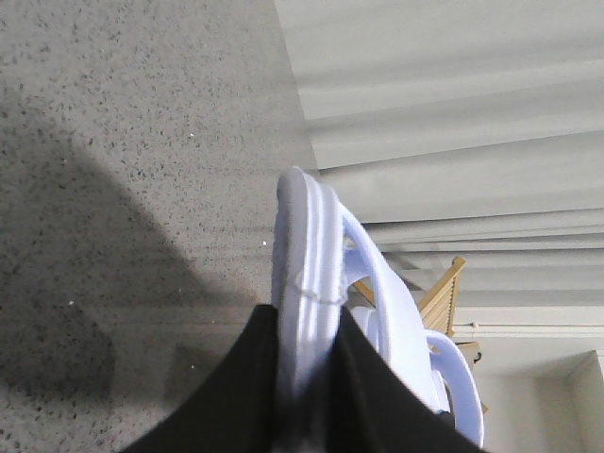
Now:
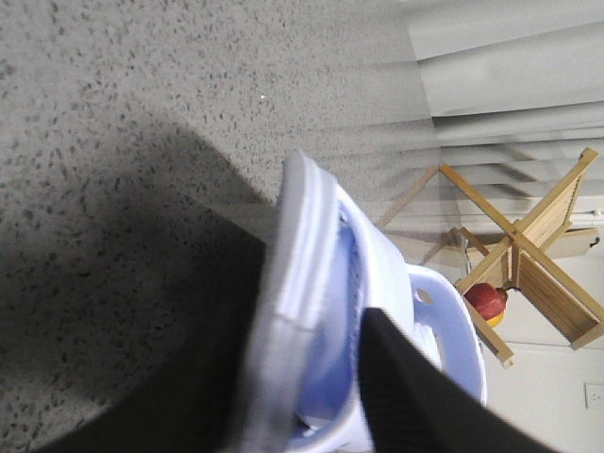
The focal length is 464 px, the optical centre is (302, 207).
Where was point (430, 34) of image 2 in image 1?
[329, 148]
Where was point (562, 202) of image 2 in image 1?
[443, 306]
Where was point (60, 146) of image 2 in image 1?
[63, 102]
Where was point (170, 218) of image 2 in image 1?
[118, 182]
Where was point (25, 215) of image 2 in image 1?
[37, 131]
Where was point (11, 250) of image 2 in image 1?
[26, 148]
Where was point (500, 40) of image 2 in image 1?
[383, 159]
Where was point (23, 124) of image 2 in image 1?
[46, 80]
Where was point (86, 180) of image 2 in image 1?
[73, 130]
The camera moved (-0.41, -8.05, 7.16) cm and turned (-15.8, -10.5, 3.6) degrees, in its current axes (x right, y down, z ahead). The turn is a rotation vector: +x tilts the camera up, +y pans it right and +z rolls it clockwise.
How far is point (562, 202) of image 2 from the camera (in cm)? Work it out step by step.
Same point in image 1: (443, 306)
Lens distortion: small
Without the rotation = (443, 306) rotated by (15.8, 10.5, -3.6) degrees = (542, 166)
Shift in y = 166 - 202 = -36 px
Pixels from centre = 166 - 207 = -41 px
Depth = (focal length · move down - pixels from centre · move ahead) / shift = (464 · (-8.05) - (-41) · 7.16) / (-36) = (-3735.2 - (-293.56)) / (-36) = -3441.64 / (-36) = 95.6 cm
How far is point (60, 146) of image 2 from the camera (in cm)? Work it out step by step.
Same point in image 1: (63, 102)
Lens distortion: small
Without the rotation = (63, 102) rotated by (15.8, 10.5, -3.6) degrees = (135, -17)
Shift in y = -17 - 146 = -163 px
Pixels from centre = -17 - 207 = -224 px
Depth = (focal length · move down - pixels from centre · move ahead) / shift = (464 · (-8.05) - (-224) · 7.16) / (-163) = (-3735.2 - (-1603.84)) / (-163) = -2131.36 / (-163) = 13.1 cm
